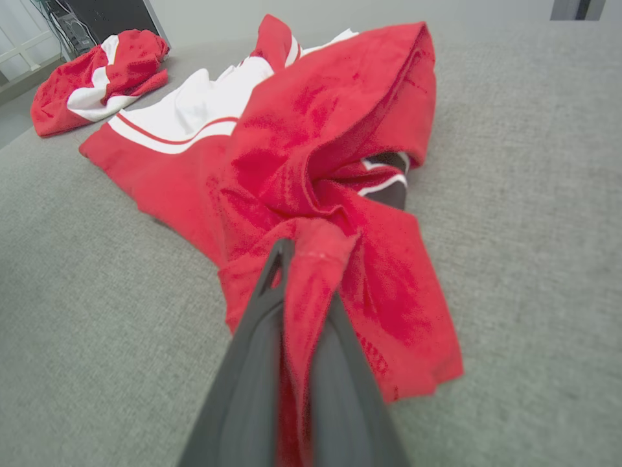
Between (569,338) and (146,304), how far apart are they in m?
0.17

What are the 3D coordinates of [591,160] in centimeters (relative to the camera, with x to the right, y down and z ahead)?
(12.2, -3.2, 13.7)

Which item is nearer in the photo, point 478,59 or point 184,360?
point 184,360

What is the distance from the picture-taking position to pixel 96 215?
7.85 inches

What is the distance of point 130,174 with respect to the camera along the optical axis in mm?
204

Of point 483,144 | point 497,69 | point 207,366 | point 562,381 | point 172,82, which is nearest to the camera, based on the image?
point 562,381

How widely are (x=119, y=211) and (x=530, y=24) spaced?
347 mm

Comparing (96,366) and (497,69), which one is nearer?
(96,366)

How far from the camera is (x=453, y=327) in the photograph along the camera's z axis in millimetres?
103

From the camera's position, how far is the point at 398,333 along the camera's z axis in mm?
101

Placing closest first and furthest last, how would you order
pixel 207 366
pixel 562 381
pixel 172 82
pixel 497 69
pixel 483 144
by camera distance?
pixel 562 381
pixel 207 366
pixel 483 144
pixel 497 69
pixel 172 82

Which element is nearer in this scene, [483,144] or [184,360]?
[184,360]

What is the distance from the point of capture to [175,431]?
0.11 metres

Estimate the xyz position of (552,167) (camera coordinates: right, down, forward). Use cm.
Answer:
(10.6, -2.9, 13.9)

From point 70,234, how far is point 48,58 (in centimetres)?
298.2

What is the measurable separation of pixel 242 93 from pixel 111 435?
182 millimetres

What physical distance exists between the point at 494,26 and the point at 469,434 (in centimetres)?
31.3

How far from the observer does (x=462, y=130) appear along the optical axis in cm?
16.8

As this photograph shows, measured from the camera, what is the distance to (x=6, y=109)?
197.1 cm

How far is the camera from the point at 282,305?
3.04 inches

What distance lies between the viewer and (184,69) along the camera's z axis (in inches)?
13.95

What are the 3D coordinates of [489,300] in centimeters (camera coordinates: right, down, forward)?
(6.1, 2.3, 11.0)

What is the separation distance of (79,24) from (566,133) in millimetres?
2145
